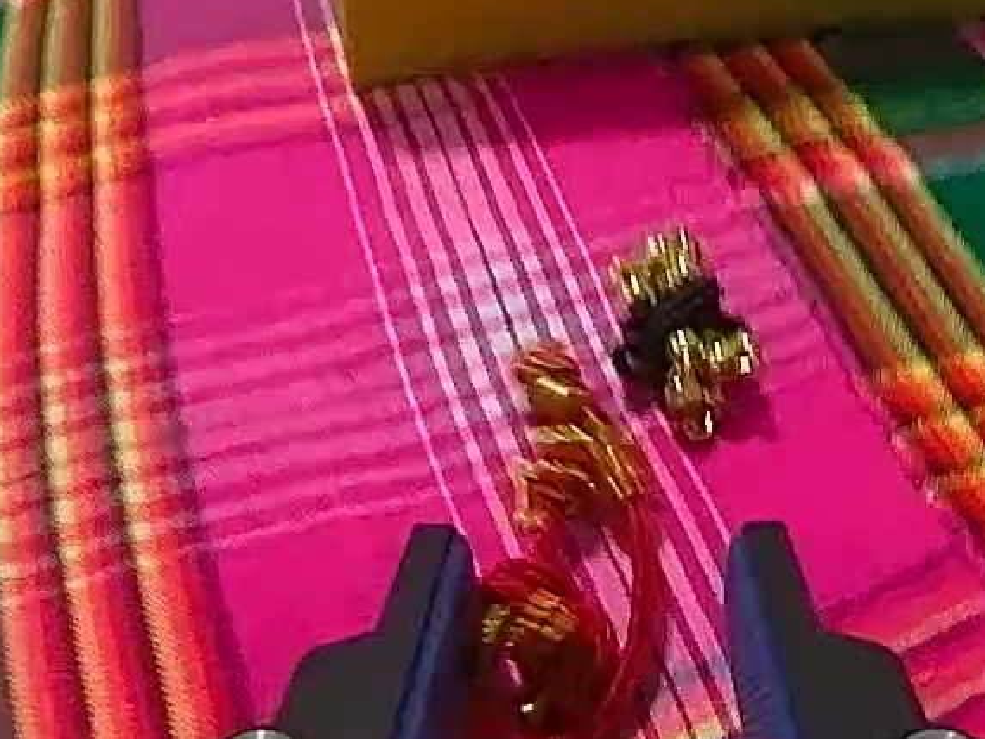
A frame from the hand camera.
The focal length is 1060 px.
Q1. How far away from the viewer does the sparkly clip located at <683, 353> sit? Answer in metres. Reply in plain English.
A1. Relative to the camera, the sparkly clip located at <683, 353> sits at a depth of 0.145 m.

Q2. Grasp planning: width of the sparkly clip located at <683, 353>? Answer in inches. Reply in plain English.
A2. The estimated width of the sparkly clip located at <683, 353> is 0.7 in.

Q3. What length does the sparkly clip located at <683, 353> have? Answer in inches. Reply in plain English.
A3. At full length, the sparkly clip located at <683, 353> measures close to 1.0 in.

